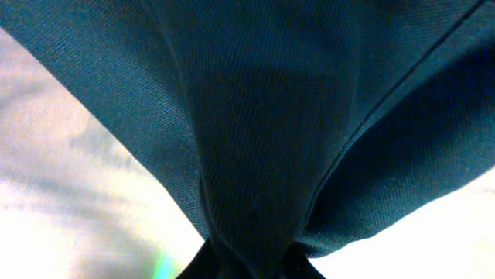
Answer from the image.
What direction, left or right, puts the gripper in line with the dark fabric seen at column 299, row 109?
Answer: right
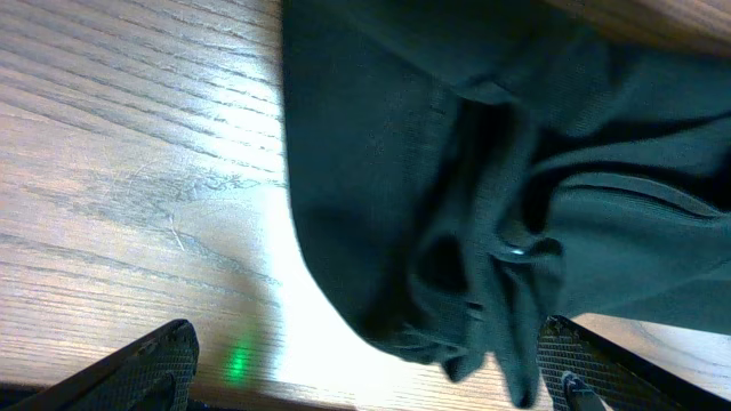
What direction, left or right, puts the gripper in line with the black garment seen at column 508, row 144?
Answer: right
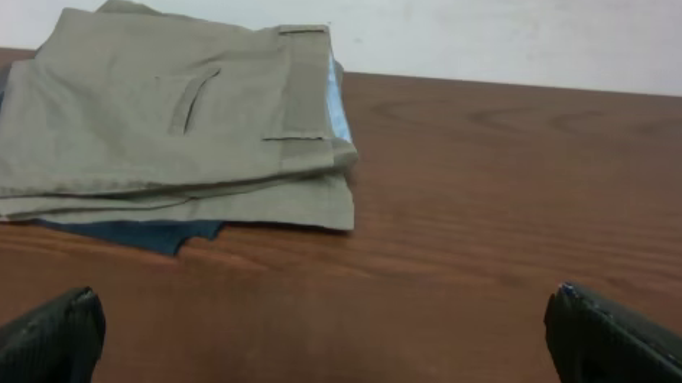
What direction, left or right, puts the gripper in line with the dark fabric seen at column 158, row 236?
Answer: left
